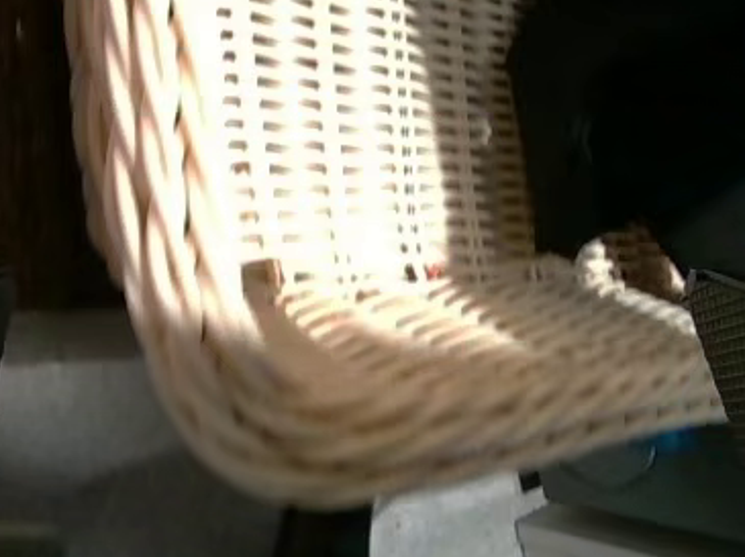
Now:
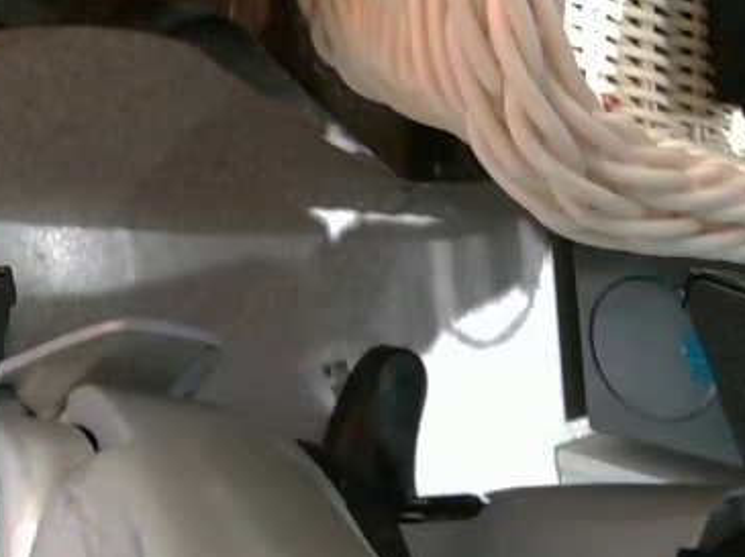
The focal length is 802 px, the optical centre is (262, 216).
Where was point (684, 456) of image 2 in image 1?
[630, 520]
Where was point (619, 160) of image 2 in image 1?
[325, 444]
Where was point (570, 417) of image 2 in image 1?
[526, 489]
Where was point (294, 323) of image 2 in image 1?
hidden
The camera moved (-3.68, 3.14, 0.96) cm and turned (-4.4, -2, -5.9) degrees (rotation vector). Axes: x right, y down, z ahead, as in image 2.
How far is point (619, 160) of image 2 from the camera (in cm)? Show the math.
Same point in image 1: (325, 444)
Lens distortion: small
Corrected for the turn = (325, 444) rotated by (4.4, 2, 5.9) degrees = (331, 386)
Disparity in x = 331 - 619 = -288 px
Pixels from centre = 331 - 262 = 69 px
Depth = (focal length * move right - pixels from centre * move ahead) / disparity = (802 * (-3.68) - 69 * 0.96) / (-288) = (-2951.36 - 66.24) / (-288) = -3017.6 / (-288) = 10.5 cm
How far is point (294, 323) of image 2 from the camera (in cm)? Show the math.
Same point in image 1: hidden, so can't triangulate
Depth by eye: about 55.6 cm
